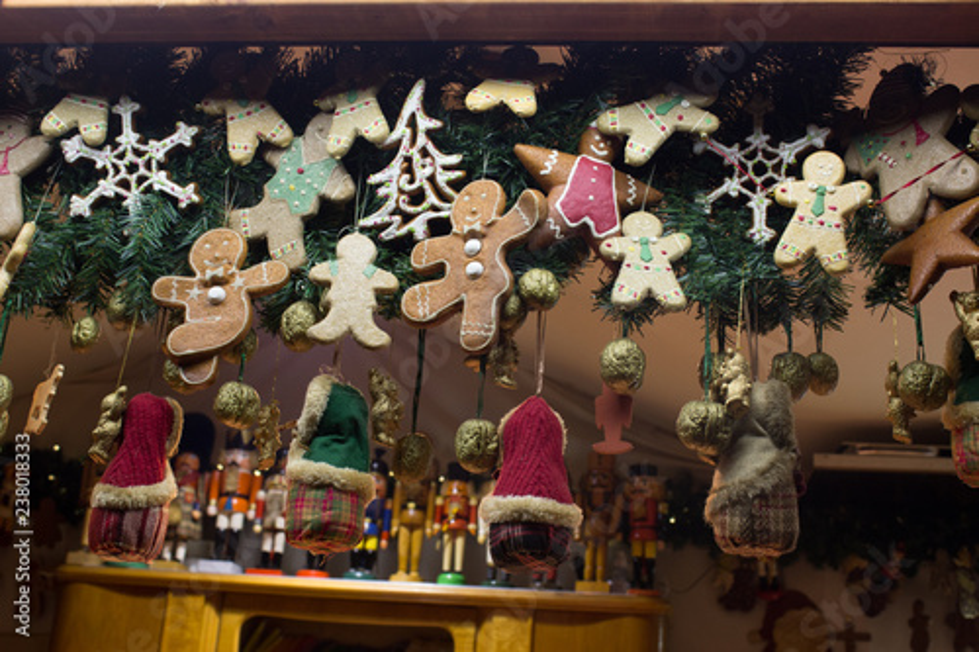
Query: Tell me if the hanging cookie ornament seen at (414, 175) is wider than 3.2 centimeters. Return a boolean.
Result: true
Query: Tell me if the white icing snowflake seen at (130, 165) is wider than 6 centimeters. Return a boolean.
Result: true
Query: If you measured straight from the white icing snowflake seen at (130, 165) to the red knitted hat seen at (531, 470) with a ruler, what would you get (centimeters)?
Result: My estimate is 42.6 centimeters.
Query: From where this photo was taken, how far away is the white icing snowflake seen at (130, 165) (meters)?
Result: 1.178 meters from the camera.
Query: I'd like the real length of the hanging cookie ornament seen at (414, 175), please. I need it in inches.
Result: 4.5 inches.
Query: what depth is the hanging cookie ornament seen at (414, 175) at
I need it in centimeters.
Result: 110.3 centimeters.
